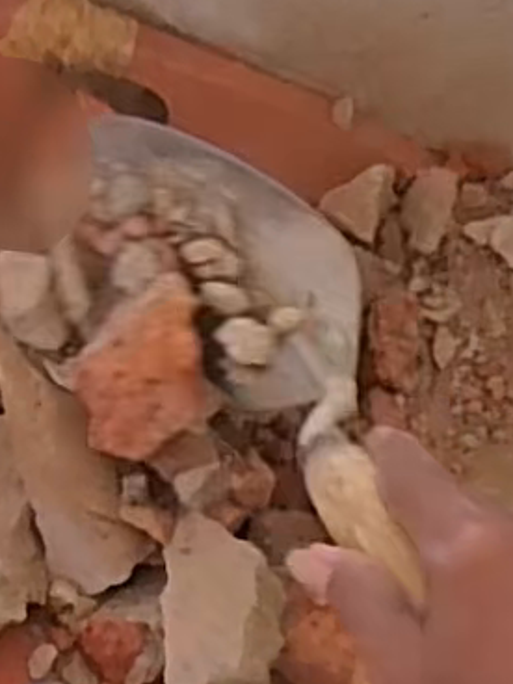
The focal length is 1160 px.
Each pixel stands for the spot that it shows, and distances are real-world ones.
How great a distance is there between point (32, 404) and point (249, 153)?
202 millimetres

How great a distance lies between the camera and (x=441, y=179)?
61.6 cm

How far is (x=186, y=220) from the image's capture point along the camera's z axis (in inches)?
18.75

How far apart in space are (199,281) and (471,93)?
21.9cm

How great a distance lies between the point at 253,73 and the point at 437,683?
375mm

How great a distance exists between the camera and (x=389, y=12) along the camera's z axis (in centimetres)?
58.1

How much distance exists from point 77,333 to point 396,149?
22.1 centimetres

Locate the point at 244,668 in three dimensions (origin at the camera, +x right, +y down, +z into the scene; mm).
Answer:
(-5, 137, 486)

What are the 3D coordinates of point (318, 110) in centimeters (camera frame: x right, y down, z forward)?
(3.2, -12.4, 63.2)

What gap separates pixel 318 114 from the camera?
0.633m

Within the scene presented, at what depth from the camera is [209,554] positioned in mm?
504

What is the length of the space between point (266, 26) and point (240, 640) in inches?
12.45

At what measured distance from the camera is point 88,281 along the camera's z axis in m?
0.507

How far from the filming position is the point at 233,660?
1.593ft

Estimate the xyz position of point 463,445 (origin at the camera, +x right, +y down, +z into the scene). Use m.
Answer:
(0.108, 0.054, 0.622)

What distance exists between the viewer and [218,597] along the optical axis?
1.631 feet

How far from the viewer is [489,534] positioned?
36.0 cm
